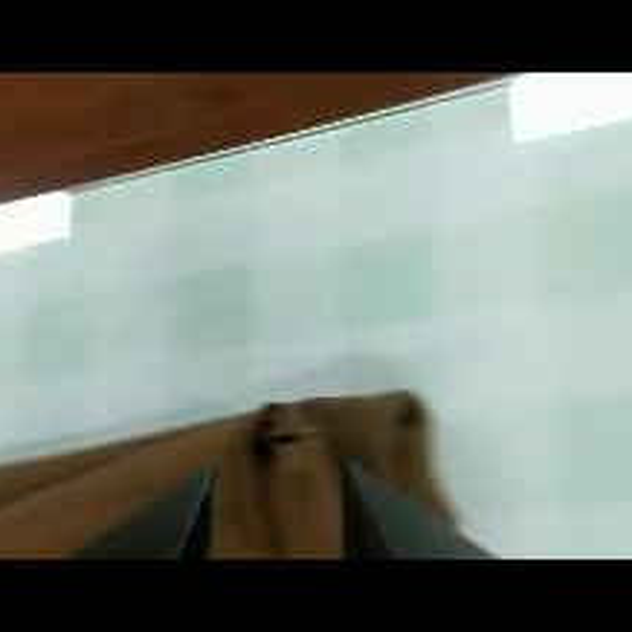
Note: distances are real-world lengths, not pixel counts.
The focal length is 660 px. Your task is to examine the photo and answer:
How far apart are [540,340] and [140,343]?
0.183 m

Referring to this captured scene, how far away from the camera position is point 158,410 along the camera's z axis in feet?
1.007

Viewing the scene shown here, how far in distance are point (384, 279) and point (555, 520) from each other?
121mm

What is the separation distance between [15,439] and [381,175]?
22.0 cm

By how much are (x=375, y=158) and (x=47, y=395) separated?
0.651 ft

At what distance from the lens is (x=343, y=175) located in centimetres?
32.3

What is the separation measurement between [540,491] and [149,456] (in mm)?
165

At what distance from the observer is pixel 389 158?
31.9cm

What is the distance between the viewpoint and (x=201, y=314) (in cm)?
31.9

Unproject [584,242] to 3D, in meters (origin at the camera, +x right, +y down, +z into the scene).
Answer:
(0.110, -0.030, 0.285)

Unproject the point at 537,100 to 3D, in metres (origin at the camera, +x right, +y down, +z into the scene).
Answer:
(0.099, -0.097, 0.313)

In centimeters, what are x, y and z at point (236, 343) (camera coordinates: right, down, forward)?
(-3.7, 1.3, 30.9)

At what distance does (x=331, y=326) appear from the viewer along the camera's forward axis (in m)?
0.300

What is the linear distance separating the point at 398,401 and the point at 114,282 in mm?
159

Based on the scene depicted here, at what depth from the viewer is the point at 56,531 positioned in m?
0.289

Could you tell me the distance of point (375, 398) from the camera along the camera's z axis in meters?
0.278

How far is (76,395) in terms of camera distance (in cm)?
32.0

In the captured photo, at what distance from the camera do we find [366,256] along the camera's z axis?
0.307 metres
